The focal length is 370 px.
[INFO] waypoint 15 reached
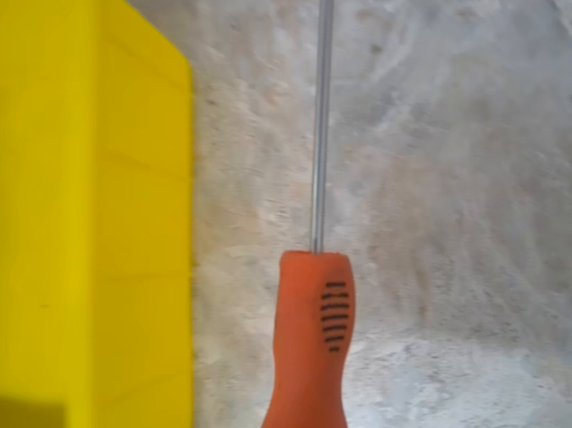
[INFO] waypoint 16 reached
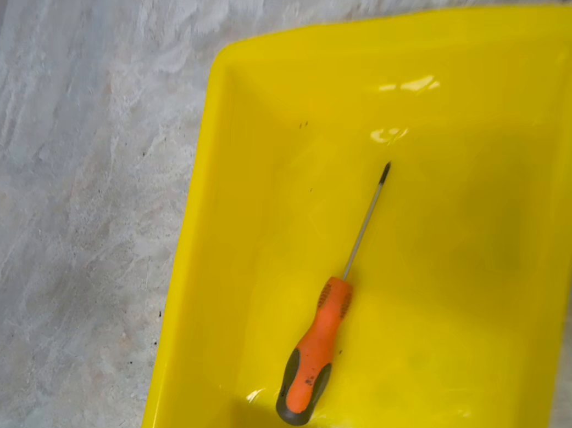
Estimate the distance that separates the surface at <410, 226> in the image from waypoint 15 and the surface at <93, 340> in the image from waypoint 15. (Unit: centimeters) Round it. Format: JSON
{"result_cm": 13}
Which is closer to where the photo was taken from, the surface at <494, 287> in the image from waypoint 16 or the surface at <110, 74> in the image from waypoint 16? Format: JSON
{"result": "surface at <494, 287> in the image from waypoint 16"}
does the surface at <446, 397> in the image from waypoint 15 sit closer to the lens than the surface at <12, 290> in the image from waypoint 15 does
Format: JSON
{"result": true}
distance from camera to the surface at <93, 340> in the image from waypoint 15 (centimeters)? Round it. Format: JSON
{"result_cm": 14}
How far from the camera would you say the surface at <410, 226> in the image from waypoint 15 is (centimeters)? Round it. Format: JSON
{"result_cm": 16}
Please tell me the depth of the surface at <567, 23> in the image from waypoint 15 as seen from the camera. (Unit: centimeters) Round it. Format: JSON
{"result_cm": 15}
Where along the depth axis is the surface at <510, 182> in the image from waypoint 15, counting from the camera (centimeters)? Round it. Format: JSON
{"result_cm": 15}
